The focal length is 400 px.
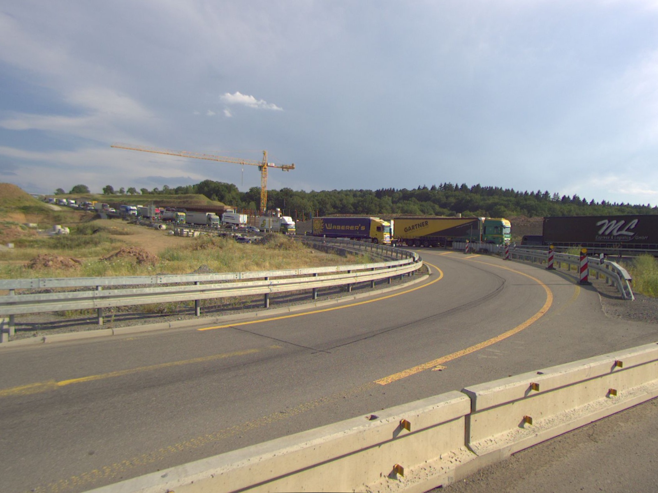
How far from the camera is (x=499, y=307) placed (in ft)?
33.8

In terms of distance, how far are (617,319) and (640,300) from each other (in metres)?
3.85

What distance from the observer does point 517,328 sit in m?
7.70

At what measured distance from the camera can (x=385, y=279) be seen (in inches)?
680

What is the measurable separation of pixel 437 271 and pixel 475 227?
84.2ft

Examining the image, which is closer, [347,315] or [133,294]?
[133,294]

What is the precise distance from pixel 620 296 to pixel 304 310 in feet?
32.8

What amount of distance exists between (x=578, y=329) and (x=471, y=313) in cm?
217

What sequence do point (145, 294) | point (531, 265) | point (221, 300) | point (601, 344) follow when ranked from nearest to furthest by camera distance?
point (601, 344) → point (145, 294) → point (221, 300) → point (531, 265)

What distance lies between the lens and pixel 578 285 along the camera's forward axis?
50.9 ft

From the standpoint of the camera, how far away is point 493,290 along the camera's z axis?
1424cm

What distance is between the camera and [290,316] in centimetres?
868

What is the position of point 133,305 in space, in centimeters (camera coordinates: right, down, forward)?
(-467, 136, 958)

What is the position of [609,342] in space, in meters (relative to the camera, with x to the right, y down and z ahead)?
(4.48, 1.47, 6.55)

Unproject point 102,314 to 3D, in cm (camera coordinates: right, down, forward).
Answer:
(-490, 141, 868)

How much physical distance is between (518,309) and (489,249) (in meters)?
35.7

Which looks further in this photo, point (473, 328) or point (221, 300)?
point (221, 300)

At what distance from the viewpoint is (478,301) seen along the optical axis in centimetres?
1122

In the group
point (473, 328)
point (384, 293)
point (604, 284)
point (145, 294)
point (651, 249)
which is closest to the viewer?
point (473, 328)

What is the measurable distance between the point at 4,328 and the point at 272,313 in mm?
4896

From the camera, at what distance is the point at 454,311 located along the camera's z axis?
31.7ft

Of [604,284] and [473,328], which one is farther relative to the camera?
[604,284]

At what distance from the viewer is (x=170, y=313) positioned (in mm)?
8606
